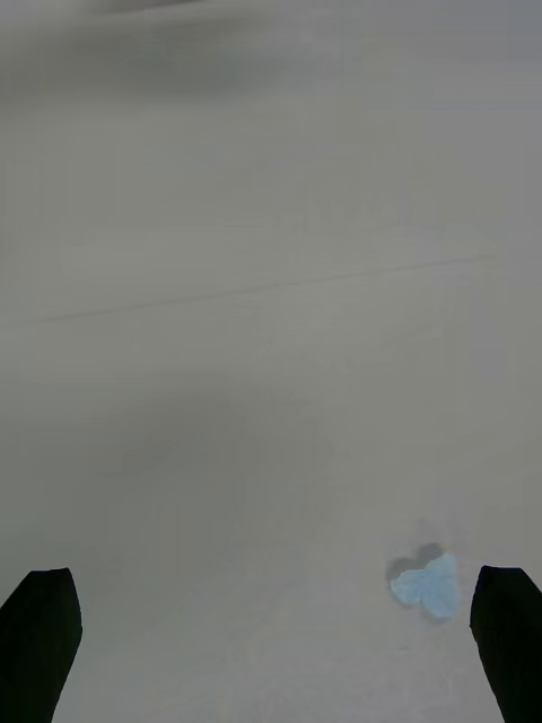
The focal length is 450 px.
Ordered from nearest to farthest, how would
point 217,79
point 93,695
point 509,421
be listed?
point 93,695 → point 509,421 → point 217,79

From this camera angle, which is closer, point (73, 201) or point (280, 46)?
point (73, 201)

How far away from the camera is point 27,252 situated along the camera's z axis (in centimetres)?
45.1

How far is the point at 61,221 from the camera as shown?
46.1 cm

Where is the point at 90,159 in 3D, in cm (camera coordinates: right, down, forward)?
(-19.3, -22.5, 48.7)

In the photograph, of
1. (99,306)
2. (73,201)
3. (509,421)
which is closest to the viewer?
(509,421)

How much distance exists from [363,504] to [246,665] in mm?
145

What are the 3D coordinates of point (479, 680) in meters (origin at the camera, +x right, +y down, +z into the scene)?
(0.151, 0.224, 0.310)

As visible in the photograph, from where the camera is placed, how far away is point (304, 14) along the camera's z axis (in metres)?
0.546

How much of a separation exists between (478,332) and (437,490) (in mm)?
146

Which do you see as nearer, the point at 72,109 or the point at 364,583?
the point at 364,583

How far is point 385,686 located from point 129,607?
19.6 centimetres

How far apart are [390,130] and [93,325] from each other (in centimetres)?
37.3

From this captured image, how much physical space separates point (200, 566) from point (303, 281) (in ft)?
0.862

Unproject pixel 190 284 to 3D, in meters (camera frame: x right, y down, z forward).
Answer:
(-0.072, -0.076, 0.428)

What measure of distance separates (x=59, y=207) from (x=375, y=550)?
452mm

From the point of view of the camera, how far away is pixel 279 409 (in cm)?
38.2

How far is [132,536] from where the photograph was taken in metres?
0.355

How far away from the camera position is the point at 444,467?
0.359 meters

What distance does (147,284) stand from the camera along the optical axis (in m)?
0.431

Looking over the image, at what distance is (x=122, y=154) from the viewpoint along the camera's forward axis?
487mm

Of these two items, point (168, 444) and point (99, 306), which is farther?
point (99, 306)

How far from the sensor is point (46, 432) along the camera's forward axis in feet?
1.268
